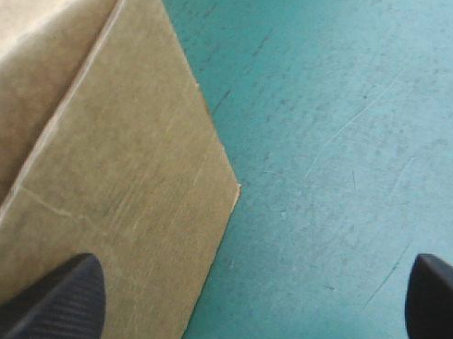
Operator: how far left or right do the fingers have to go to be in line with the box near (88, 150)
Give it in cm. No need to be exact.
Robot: left: 4
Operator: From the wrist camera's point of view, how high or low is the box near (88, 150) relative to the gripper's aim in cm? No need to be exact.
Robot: up: 4
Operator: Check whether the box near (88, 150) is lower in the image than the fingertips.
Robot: no
